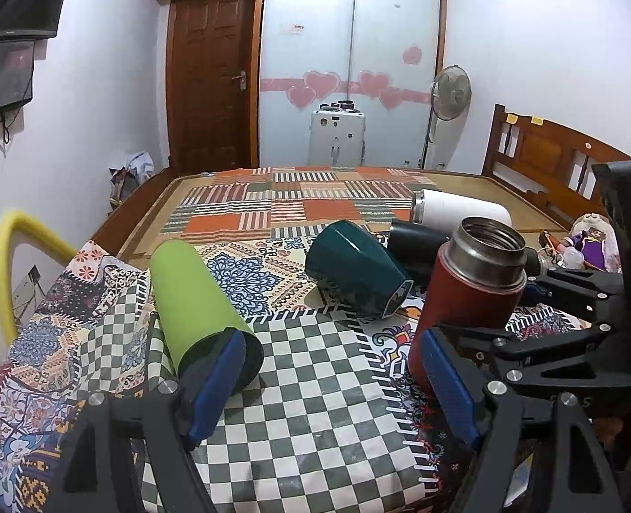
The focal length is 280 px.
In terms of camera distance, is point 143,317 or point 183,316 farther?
point 143,317

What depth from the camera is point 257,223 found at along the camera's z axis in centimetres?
82.4

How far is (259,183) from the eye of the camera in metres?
1.13

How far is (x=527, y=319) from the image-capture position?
240 mm

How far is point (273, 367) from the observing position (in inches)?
8.17

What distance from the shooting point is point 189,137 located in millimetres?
2355

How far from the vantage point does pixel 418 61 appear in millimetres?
1752

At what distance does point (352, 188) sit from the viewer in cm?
110.1

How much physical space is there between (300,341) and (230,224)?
2.165 ft

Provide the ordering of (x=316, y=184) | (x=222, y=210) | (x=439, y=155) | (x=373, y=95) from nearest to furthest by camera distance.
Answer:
(x=222, y=210) < (x=316, y=184) < (x=373, y=95) < (x=439, y=155)

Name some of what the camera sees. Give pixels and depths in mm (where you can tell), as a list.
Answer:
- dark teal cup [355,275]: 234 mm
- yellow tube [3,261]
- lime green cup [198,306]: 178 mm

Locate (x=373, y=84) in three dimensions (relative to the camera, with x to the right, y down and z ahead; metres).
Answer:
(0.438, -1.369, 1.854)

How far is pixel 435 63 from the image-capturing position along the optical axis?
1.76 meters

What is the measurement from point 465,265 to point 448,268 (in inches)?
0.40

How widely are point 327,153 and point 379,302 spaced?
171.1cm

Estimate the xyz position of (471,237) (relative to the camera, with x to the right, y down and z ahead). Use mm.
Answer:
(80, -10, 125)

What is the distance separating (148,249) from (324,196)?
0.64 meters

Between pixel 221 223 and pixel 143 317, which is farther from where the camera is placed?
pixel 221 223
